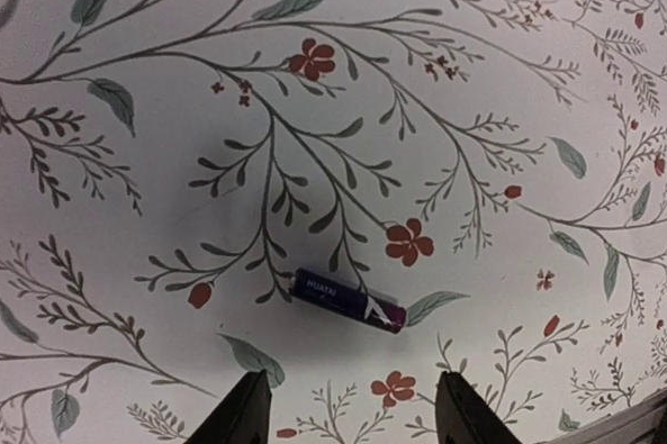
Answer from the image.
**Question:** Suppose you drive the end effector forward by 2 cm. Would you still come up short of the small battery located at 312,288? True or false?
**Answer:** true

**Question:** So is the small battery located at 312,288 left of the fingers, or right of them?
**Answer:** Left.

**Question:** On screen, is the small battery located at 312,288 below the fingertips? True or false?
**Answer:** False.

